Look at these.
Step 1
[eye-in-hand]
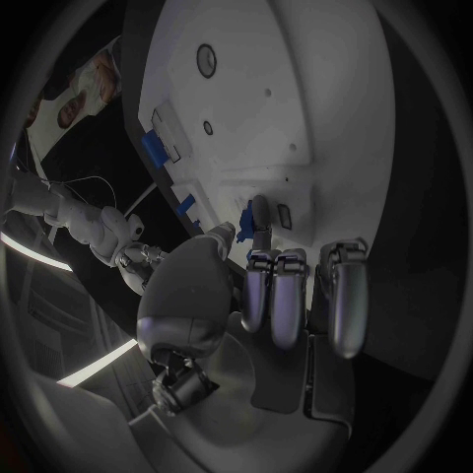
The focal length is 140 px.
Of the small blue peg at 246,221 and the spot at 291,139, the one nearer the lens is the spot at 291,139.
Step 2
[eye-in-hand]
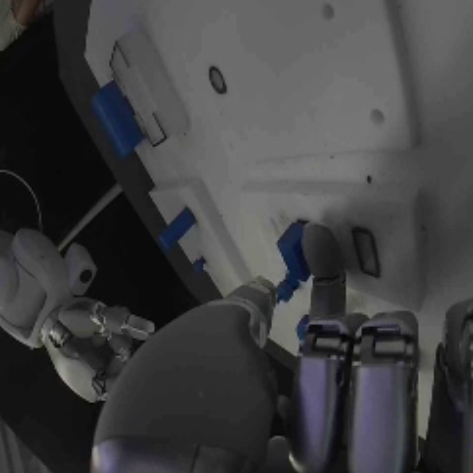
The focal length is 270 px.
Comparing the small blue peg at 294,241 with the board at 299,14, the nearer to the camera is the board.
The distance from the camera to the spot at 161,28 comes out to 15.4 cm.
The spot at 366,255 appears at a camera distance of 11.7 cm.
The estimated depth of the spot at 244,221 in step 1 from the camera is 13.5 cm.
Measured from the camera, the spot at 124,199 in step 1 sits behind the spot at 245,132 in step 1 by 95.7 cm.
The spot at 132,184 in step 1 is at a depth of 109.3 cm.
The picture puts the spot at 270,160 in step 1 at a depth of 9.4 cm.
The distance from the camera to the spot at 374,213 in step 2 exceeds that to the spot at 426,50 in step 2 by 4.0 cm.
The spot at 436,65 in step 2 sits 6.0 cm from the camera.
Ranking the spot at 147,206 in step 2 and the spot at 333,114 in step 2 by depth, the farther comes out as the spot at 147,206 in step 2.
